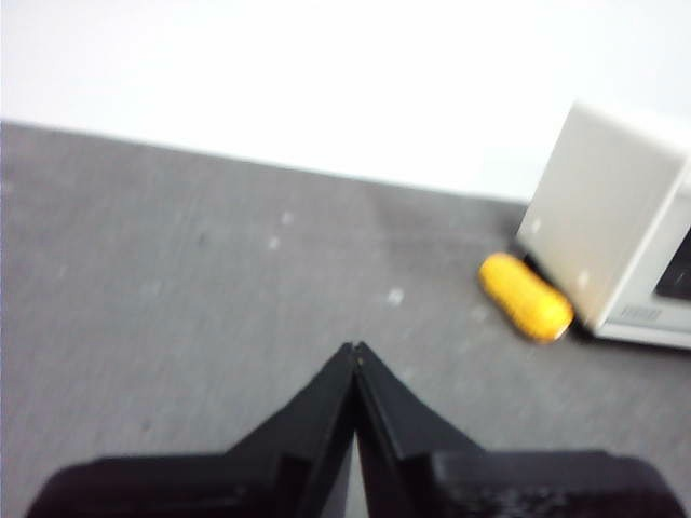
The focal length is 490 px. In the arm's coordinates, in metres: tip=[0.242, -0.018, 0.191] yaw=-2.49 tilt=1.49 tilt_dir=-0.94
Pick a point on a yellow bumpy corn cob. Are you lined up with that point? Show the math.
Yellow bumpy corn cob: at (541, 312)
Going straight down, the gripper lands: below the picture
Gap right in the picture ≈ 0.210 m
Gap up in the picture ≈ 0.302 m
Picture right, in the arm's axes = (cos(yaw), sin(yaw)) = (cos(-2.49), sin(-2.49)) = (-0.795, -0.606)
Picture up, in the arm's axes = (-sin(yaw), cos(yaw)) = (0.606, -0.795)
Move = gap right × picture right + gap up × picture up = 0.210 × (-0.795, -0.606) + 0.302 × (0.606, -0.795) = (0.016, -0.367) m
New position = tip + move = (0.242, -0.018) + (0.016, -0.367) = (0.258, -0.385) m
Length of the move = √(0.016² + (-0.367)²) = 0.367 m
Lined up (within 0.02 m)? 0.367 ≥ 0.02, so no
